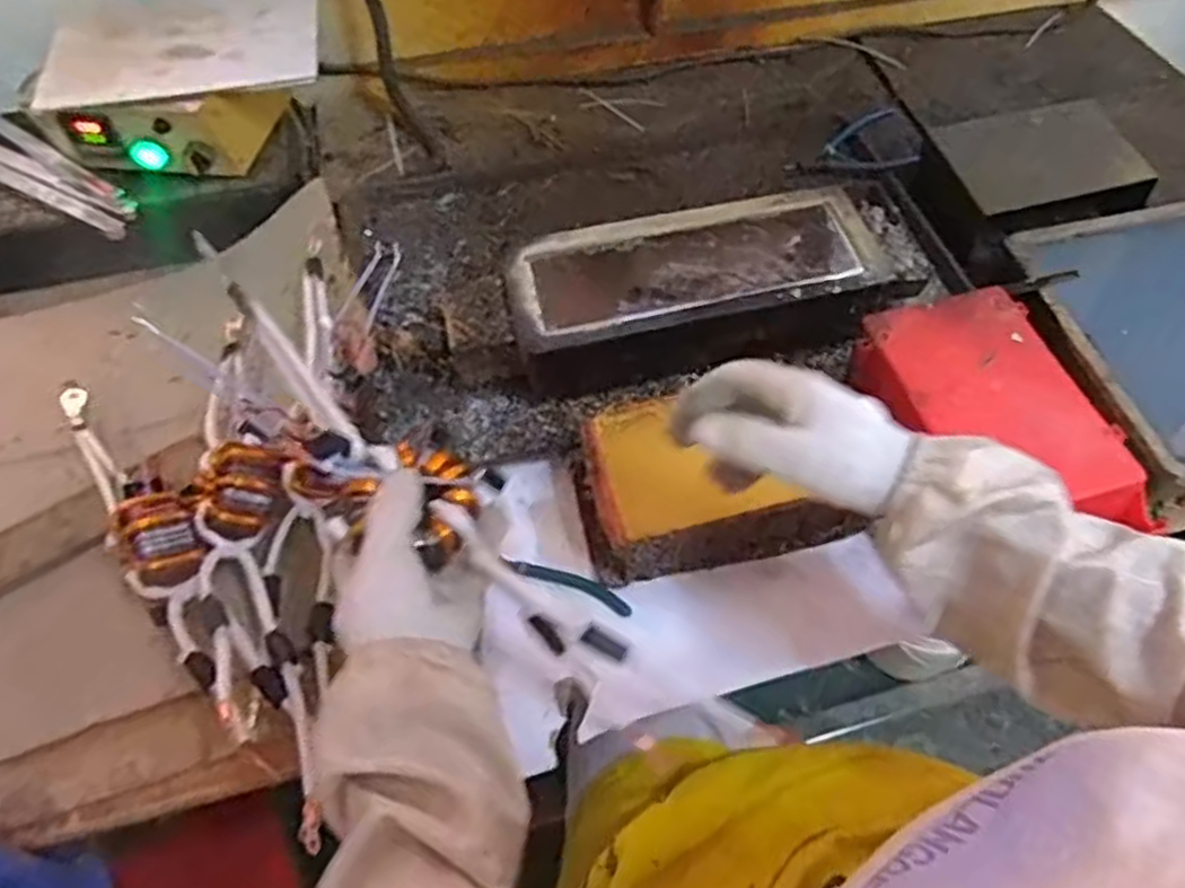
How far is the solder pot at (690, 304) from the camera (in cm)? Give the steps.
Endpoints: (523, 365), (924, 281)
Real size ≈ 39.7 cm
Size in pixels = √((924 − 523)² + (365 − 281)²) = 410 px
Focal length ≈ 820 px
Depth = focal length × real size / size in pixels = 820 × 39.7 / 410 = 79.4 cm
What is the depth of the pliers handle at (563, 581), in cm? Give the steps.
Endpoints: (506, 560), (632, 612)
Real size ≈ 10.6 cm
Size in pixels = √((632 − 506)² + (612 − 560)²) = 136 px
Depth = focal length × real size / size in pixels = 820 × 10.6 / 136 = 63.9 cm
